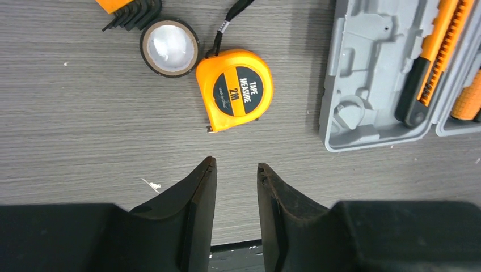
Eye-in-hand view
end effector tip to the tape measure located at [234, 76] distance ... 0.07 meters.
